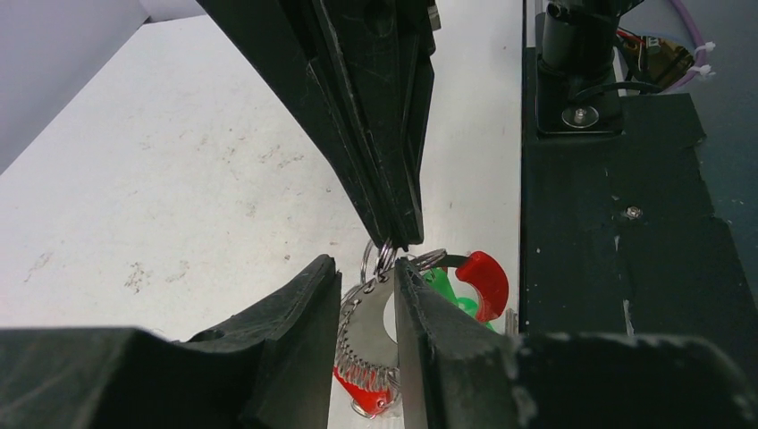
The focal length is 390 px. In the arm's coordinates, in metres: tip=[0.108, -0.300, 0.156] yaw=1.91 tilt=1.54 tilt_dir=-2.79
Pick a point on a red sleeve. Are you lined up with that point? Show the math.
Red sleeve: at (483, 281)
Going straight down, the gripper lands at: (370, 276)
Error right in the image: about 0.046 m
Error up in the image: about 0.013 m
Image right, in the arm's axes = (cos(yaw), sin(yaw)) = (cos(1.91), sin(1.91)) = (-0.333, 0.943)
Image up, in the arm's axes = (-sin(yaw), cos(yaw)) = (-0.943, -0.333)
Move = error right * image right + error up * image up = 0.046 * (-0.333, 0.943) + 0.013 * (-0.943, -0.333) = (-0.028, 0.039) m
Target = tip + move = (0.108, -0.300) + (-0.028, 0.039) = (0.080, -0.261) m
Length of the move = sqrt((-0.028)^2 + 0.039^2) = 0.048 m
Lined up (within 0.02 m)? 0.048 >= 0.02, so no
